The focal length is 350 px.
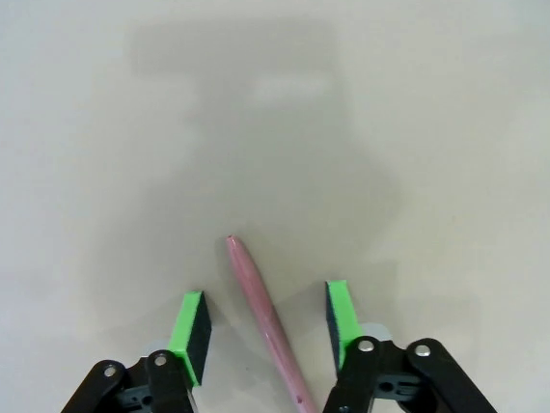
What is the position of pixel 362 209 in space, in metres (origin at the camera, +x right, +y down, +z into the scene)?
(0.037, 0.001, 0.147)

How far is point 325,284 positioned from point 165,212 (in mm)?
78

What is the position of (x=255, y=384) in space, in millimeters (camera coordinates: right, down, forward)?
(-10, 98, 176)

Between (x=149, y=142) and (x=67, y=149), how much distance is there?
0.040 metres

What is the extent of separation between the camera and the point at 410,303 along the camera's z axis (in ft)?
0.539

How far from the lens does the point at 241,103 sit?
0.132m

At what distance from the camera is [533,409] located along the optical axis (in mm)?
214

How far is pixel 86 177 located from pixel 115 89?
0.133 feet

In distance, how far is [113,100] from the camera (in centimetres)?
12.9

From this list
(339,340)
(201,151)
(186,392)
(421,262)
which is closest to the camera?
(186,392)

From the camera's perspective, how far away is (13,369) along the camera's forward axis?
173 millimetres

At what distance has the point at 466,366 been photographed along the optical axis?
183 mm

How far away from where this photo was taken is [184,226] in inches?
5.76

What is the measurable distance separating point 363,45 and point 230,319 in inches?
5.33

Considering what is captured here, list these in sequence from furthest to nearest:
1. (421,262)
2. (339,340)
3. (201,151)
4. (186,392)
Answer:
(421,262) → (201,151) → (339,340) → (186,392)

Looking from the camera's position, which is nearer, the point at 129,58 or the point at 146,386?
the point at 146,386

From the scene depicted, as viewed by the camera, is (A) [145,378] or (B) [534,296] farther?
(B) [534,296]

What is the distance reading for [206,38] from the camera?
123 millimetres

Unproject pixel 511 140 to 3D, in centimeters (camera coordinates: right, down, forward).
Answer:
(11.4, -3.2, 14.0)

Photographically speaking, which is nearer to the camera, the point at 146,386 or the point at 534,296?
the point at 146,386

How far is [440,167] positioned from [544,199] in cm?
7.5

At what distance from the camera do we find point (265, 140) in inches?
5.39

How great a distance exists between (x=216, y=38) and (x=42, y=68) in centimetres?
7.9
